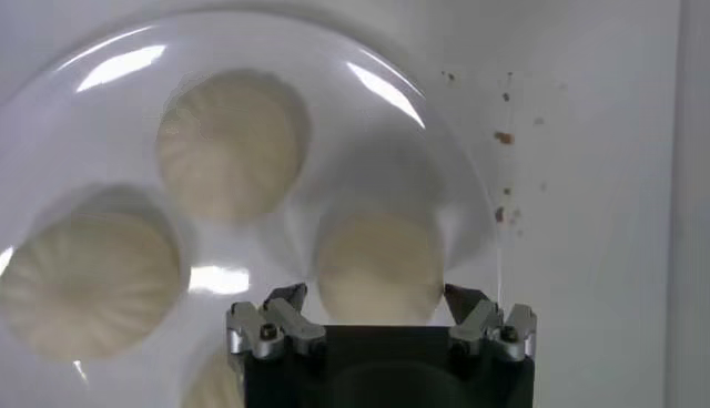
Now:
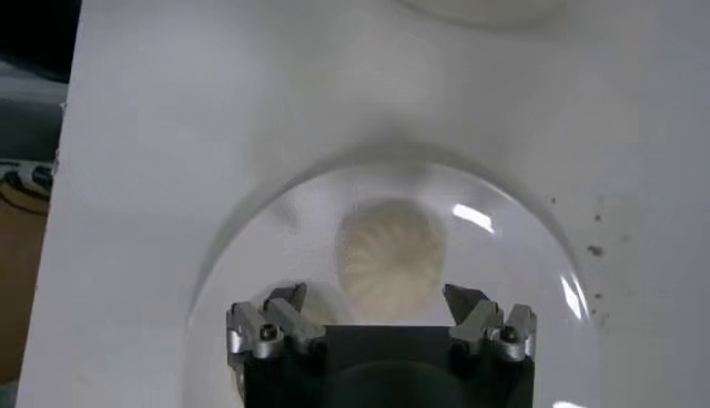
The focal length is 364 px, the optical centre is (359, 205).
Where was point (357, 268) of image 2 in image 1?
[198, 165]
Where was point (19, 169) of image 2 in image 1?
out of view
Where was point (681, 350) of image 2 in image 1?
[599, 249]
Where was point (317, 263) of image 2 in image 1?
[143, 159]
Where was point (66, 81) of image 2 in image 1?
out of view
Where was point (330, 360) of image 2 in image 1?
on the gripper
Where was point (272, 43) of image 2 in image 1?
out of view
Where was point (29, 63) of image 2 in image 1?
out of view
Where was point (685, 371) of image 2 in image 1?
[602, 272]
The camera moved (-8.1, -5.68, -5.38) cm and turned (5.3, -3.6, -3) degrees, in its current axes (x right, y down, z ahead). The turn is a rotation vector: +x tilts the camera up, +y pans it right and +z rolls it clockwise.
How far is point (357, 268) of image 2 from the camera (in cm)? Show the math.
Match in image 1: (198, 165)
Lens distortion: small
With the camera's turn undone = (198, 165) rotated by (-5.3, 3.6, 3) degrees = (227, 192)
Disparity in x = 227 - 357 = -130 px
Pixels from centre = 227 - 359 = -132 px
Depth = (focal length × move right - pixels from centre × move ahead) / disparity = (364 × (-8.1) - (-132) × (-5.38)) / (-130) = (-2948.4 - 710.16) / (-130) = -3658.56 / (-130) = 28.1 cm
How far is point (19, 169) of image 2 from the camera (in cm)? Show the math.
Match in image 1: out of view, so can't triangulate
Depth by eye ≈ 72.4 cm
